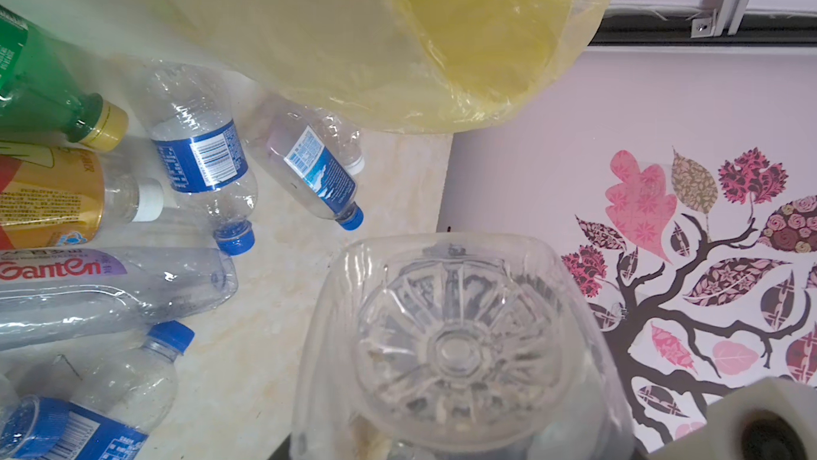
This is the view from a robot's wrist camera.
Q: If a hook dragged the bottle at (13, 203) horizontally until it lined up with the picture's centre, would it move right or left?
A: Right.
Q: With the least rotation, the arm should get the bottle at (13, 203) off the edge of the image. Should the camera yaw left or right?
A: Right.
